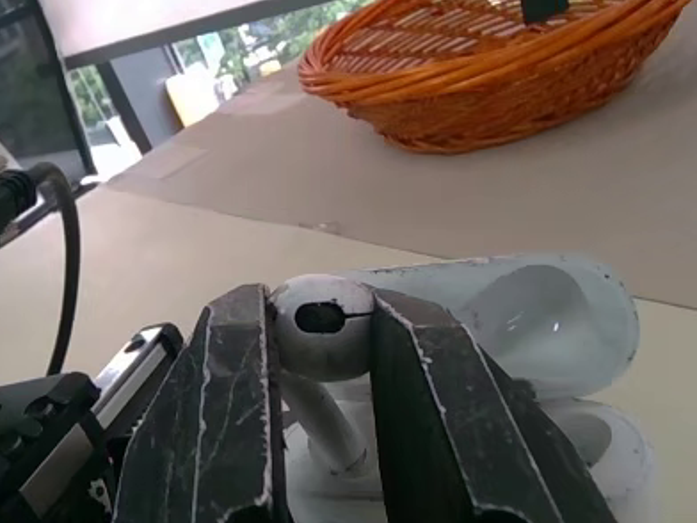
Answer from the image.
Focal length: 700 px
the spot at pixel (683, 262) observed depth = 315 millimetres.
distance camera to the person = Not in view.
